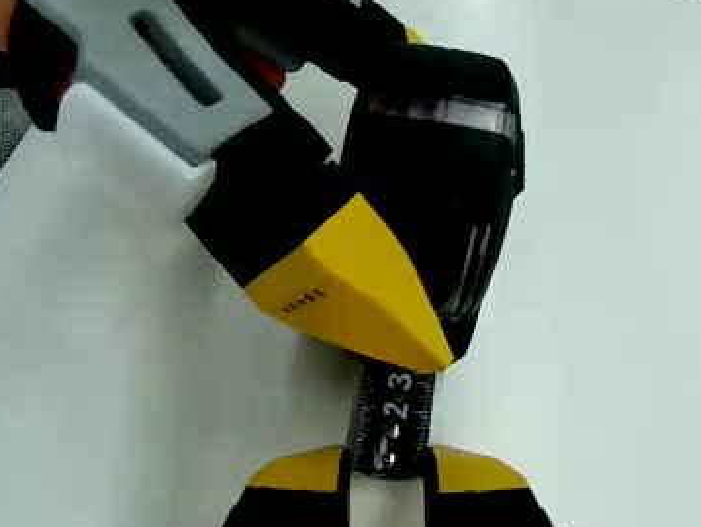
The image puts the point at (292,102) at a depth of 219 millimetres.
Going straight from the point at (441,396) to the point at (619,181) covers 143 millimetres.
The point at (165,183) lies at a distance from the point at (167,241) of about 126 millimetres.
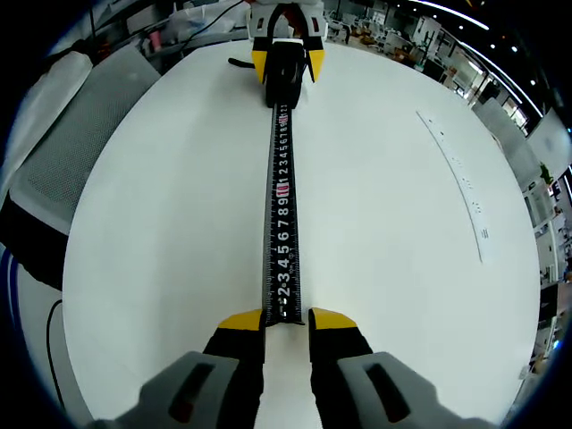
The image puts the point at (231,236) at a depth of 146 millimetres.
Going straight from the point at (231,236) to the point at (179,331) covers 92 millimetres.
The point at (416,121) lies at a distance from the point at (223,263) of about 363 millimetres.
